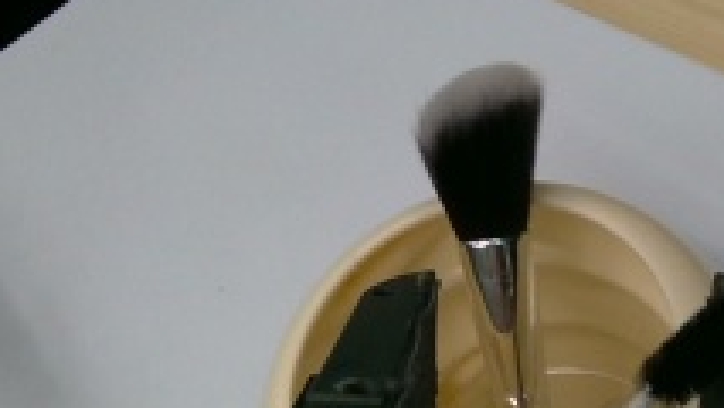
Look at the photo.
Less than 60 centimetres between the lens and the surface at (610, 141)? Answer: Yes
Depth reading at the surface at (83, 246)? (in centimetres) Answer: 37.6 centimetres
Tell me if the surface at (76, 83) is farther away than the surface at (277, 209). Answer: Yes
Find the depth of the surface at (232, 168). (in centimetres) Answer: 36.7 centimetres
Tell me how far into the scene the surface at (552, 73) sits, measured from the camera. (in centimetres) Answer: 32.1 centimetres
How far apart, point to point, are the surface at (76, 83) and the surface at (39, 355)? (in centimetres) Answer: 18.4 centimetres
